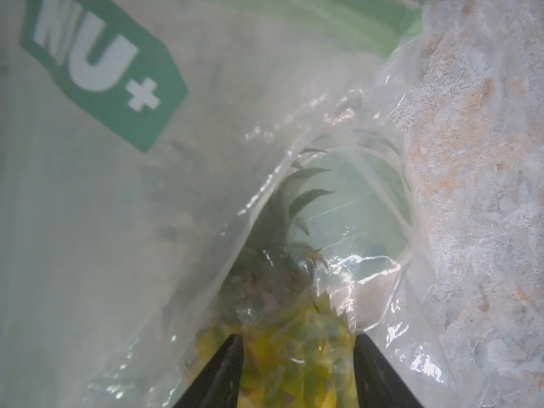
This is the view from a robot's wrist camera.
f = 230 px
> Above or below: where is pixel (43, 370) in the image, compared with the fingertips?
below
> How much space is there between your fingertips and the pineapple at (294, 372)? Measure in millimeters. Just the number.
14
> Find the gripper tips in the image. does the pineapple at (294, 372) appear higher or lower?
lower
